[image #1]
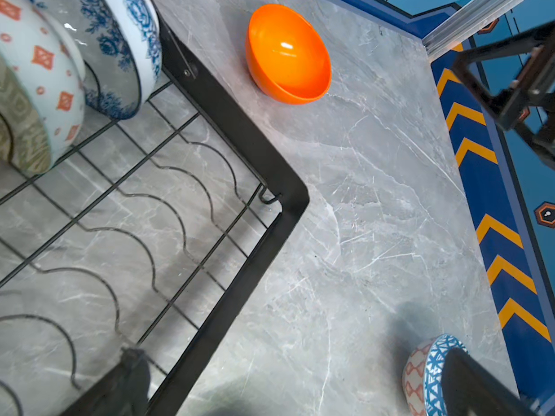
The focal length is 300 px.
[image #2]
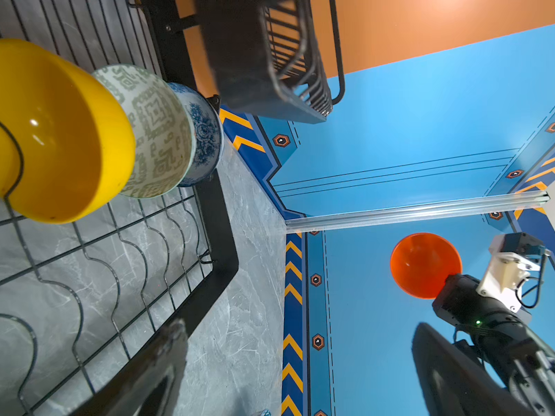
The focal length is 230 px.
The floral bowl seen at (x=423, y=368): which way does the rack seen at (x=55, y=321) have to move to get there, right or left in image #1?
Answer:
Right
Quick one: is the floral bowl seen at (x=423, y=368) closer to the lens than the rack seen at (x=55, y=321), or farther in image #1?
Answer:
Farther
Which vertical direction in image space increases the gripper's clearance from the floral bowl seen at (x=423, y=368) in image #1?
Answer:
Up
